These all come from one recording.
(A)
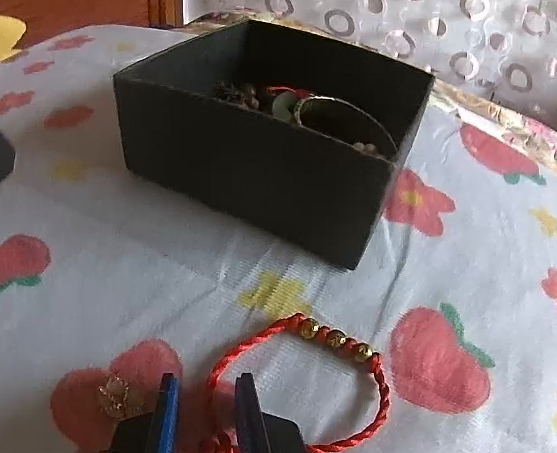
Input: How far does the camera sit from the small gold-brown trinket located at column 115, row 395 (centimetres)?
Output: 11
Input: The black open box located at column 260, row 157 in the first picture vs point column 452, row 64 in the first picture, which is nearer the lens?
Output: black open box located at column 260, row 157 in the first picture
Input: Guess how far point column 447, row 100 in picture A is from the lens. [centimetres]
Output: 105
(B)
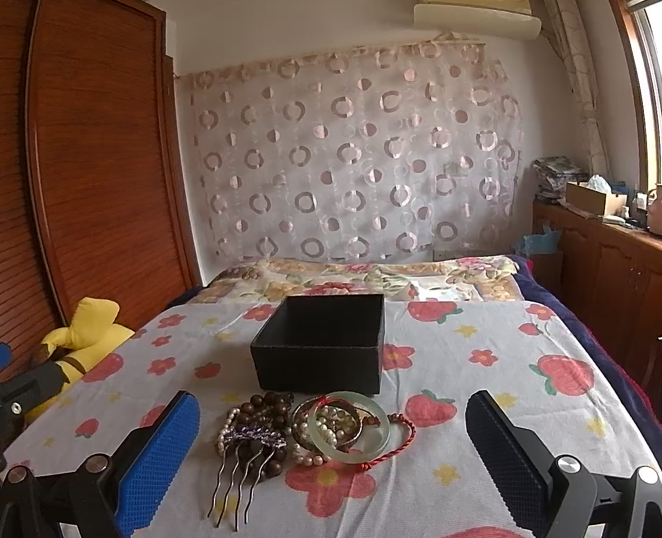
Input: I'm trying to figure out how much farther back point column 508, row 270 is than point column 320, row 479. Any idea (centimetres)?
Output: 102
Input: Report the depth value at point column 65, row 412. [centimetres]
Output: 29
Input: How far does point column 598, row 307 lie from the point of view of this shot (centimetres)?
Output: 122
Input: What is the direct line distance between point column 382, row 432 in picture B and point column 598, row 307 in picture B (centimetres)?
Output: 161
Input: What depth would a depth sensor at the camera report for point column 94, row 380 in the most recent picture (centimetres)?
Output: 35
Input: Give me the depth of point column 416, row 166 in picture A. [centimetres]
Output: 24
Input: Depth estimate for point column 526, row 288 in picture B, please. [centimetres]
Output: 111
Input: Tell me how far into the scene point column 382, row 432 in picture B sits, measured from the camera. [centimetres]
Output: 25
